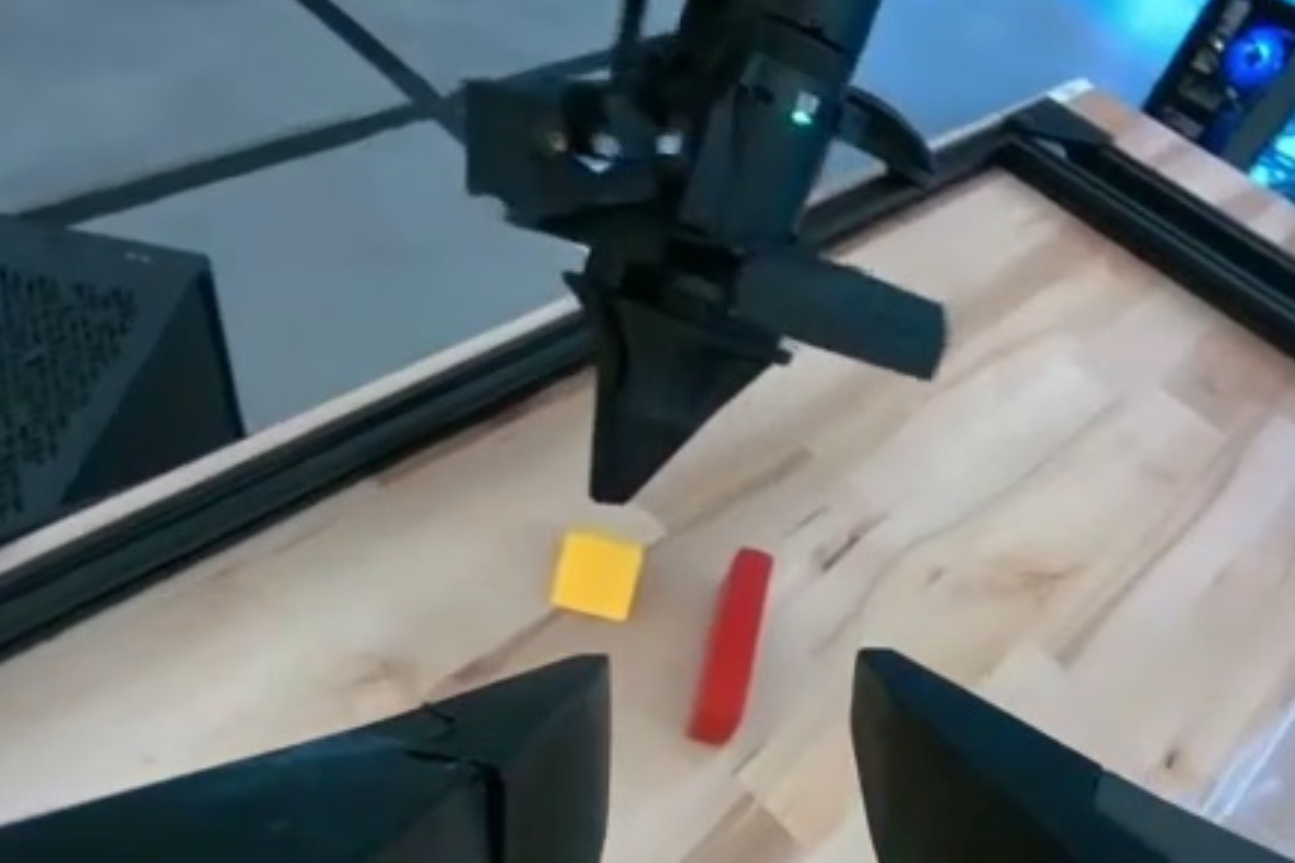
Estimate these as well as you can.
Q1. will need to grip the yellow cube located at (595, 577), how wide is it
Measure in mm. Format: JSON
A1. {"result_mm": 31}

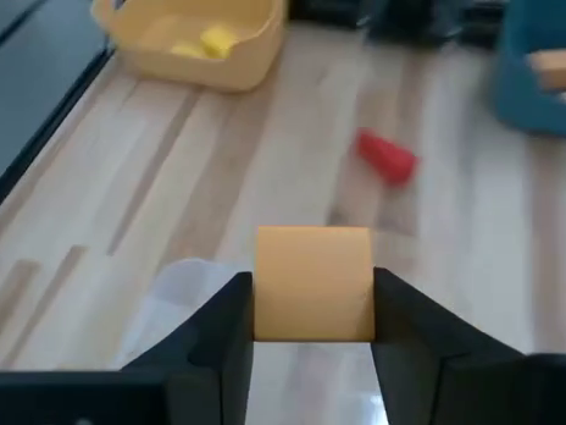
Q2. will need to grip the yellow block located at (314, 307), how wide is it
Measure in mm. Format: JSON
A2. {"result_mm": 29}

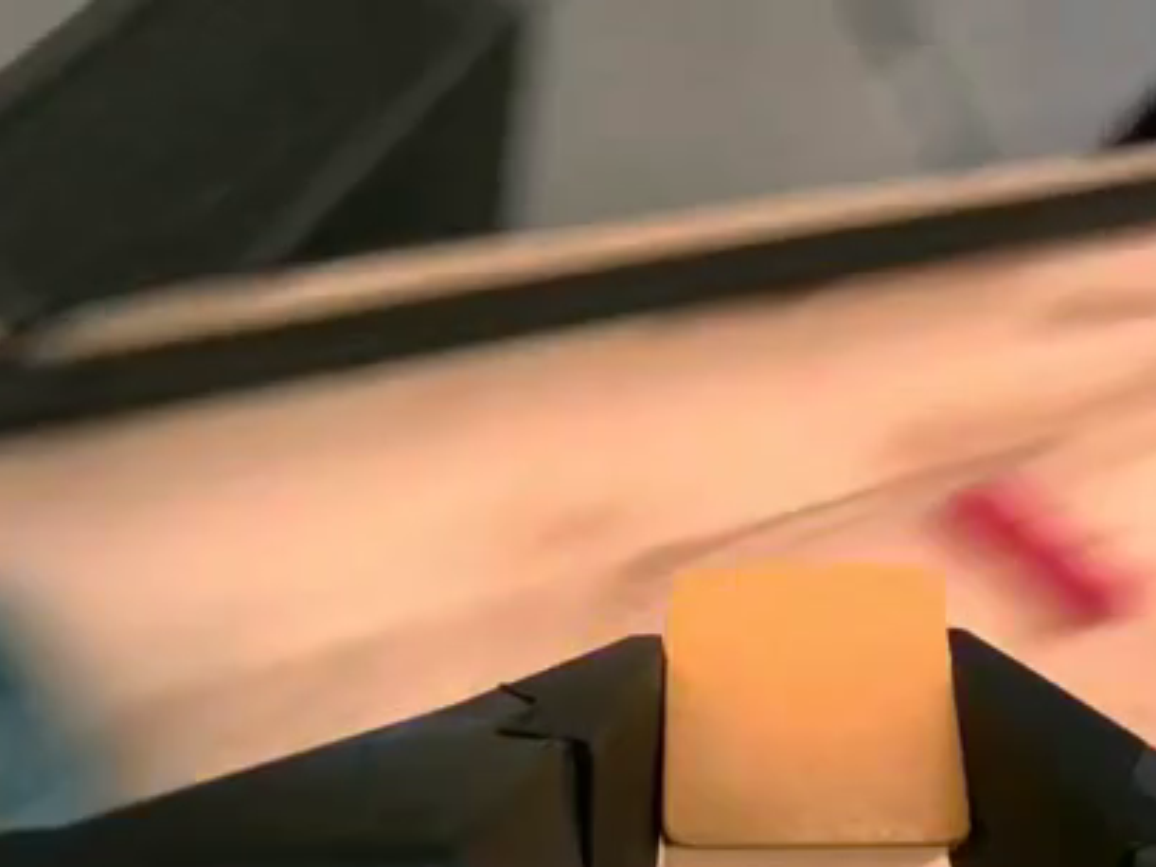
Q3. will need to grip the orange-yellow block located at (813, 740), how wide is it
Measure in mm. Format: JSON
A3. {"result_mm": 28}

